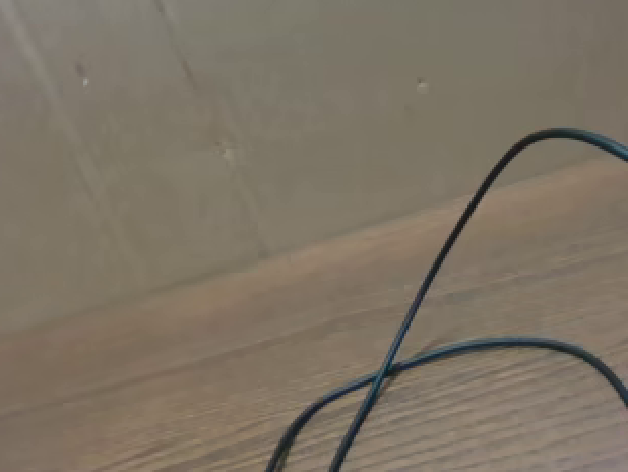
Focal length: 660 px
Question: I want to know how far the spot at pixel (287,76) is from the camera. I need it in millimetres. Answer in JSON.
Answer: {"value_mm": 601}

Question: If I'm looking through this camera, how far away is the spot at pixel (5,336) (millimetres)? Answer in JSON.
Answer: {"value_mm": 752}

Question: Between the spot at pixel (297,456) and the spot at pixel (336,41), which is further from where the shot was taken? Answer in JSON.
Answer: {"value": "spot at pixel (336,41)"}

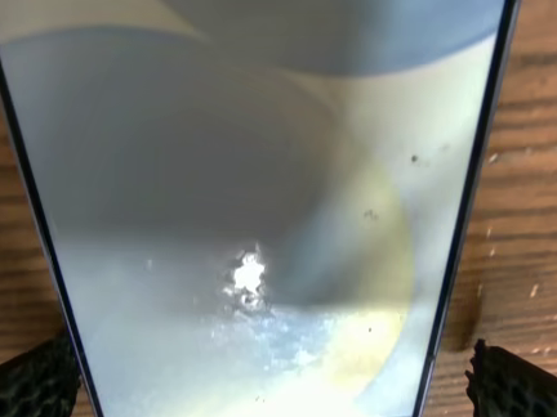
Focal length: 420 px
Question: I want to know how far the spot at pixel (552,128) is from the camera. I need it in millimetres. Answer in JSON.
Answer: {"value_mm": 77}

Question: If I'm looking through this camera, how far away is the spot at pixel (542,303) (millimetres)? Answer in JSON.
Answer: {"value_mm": 96}

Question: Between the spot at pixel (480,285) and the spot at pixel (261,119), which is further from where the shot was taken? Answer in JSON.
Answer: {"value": "spot at pixel (480,285)"}

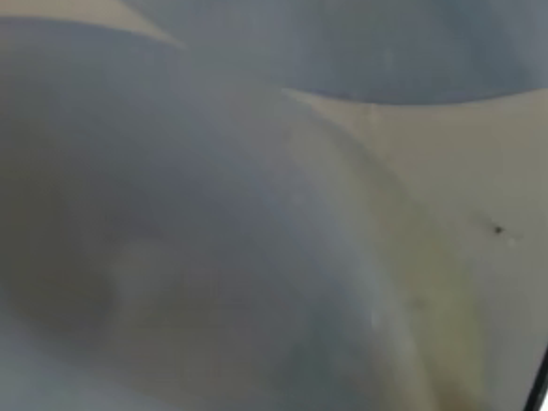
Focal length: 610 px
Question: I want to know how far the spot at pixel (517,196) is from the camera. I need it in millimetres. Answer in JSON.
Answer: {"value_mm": 64}

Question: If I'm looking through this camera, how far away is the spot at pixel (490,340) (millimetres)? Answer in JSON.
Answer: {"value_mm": 72}

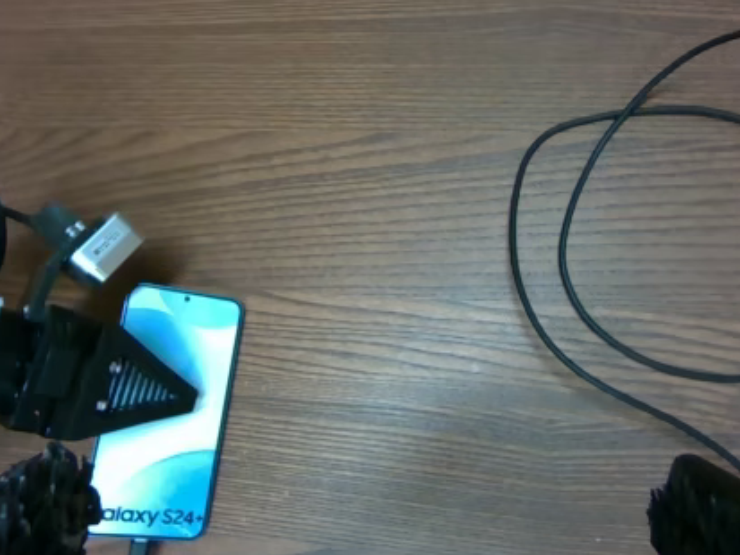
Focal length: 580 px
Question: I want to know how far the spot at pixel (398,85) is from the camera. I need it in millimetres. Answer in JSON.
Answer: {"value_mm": 426}

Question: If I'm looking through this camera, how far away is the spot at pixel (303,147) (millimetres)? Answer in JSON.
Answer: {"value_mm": 428}

